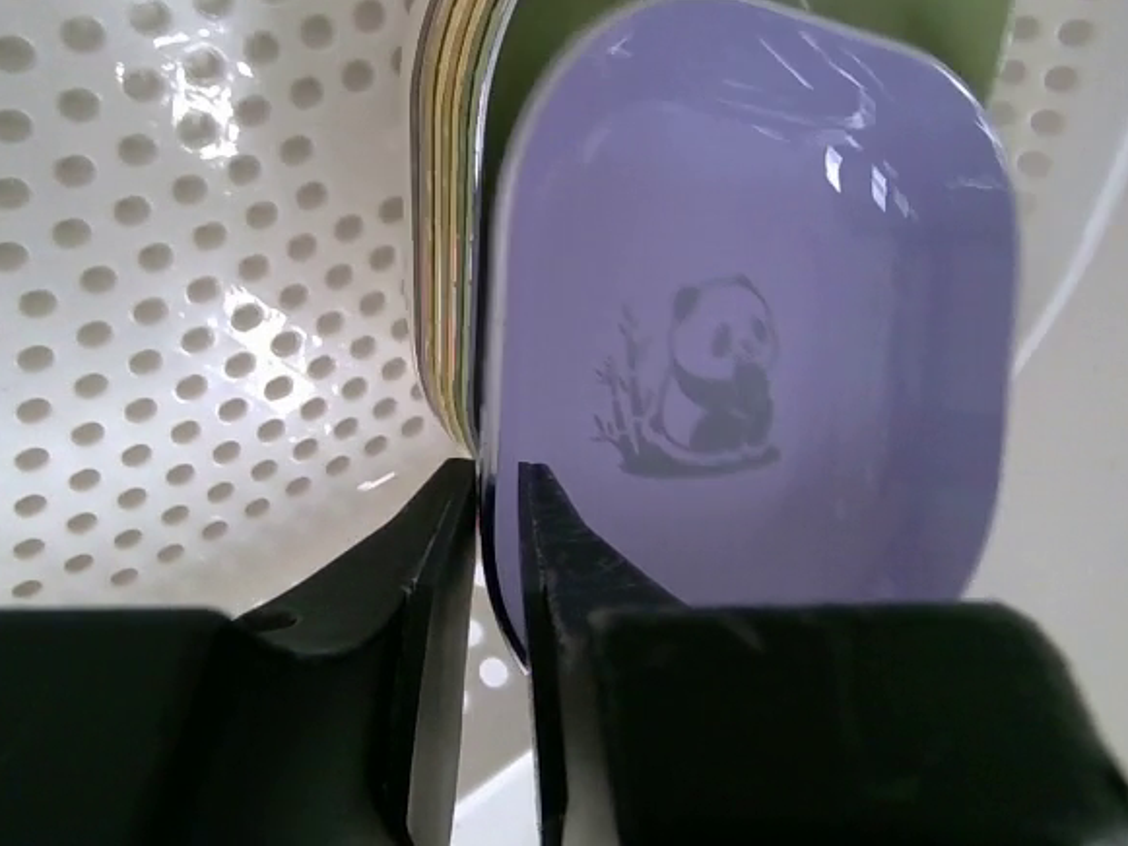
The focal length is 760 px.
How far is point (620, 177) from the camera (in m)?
0.167
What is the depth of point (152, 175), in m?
0.150
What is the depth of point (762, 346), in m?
0.179
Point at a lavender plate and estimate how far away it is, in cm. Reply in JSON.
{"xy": [754, 288], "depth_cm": 17.7}
